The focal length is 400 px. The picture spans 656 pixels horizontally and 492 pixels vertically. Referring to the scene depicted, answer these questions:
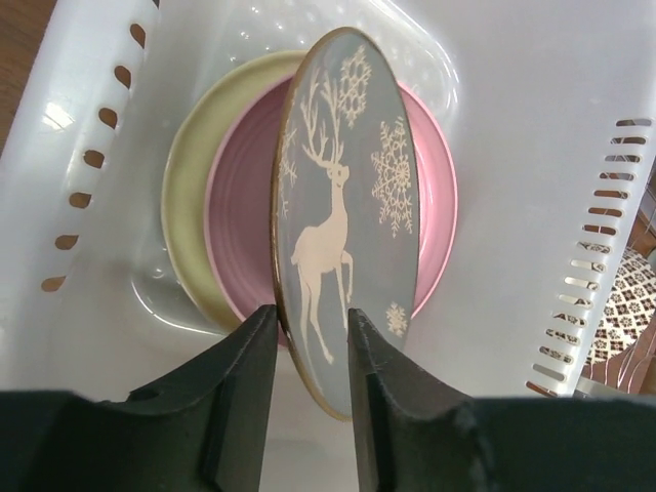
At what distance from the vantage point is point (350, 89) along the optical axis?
176mm

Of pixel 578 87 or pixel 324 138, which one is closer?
pixel 324 138

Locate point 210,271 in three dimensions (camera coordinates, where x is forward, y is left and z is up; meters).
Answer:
(0.253, 0.079, -0.014)

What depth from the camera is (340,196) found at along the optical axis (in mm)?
176

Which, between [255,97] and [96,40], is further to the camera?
[255,97]

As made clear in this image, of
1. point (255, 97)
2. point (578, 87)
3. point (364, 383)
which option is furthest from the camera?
point (578, 87)

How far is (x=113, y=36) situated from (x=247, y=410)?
0.327ft

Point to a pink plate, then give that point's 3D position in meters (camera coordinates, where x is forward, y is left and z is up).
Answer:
(431, 195), at (0.316, -0.076, 0.043)

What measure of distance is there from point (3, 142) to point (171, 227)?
0.092m

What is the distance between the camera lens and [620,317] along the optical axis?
291 millimetres

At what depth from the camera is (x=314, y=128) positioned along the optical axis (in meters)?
0.153

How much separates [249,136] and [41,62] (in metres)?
0.147

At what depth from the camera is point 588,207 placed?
0.836 ft

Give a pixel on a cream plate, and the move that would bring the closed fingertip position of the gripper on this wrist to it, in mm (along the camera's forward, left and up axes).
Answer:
[185,206], offset (95, 83, 51)

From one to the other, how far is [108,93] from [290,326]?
91 mm

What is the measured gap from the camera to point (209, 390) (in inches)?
2.93

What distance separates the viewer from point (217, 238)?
0.238 m

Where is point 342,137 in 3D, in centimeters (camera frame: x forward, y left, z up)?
(17.3, -0.4, 4.8)

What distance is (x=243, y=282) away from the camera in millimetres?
249
